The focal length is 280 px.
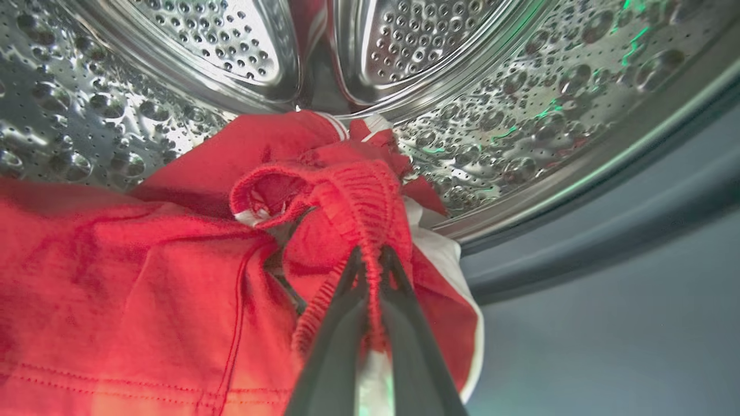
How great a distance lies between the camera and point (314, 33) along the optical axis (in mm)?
274

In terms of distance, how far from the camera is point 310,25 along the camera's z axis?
26.6 centimetres

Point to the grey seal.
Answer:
(607, 230)

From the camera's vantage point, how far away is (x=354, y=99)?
0.325 meters

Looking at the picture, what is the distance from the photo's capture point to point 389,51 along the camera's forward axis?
0.960 feet

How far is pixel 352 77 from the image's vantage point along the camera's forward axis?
0.311m

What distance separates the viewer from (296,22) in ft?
0.862

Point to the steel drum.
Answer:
(521, 86)

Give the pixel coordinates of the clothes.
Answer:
(144, 277)
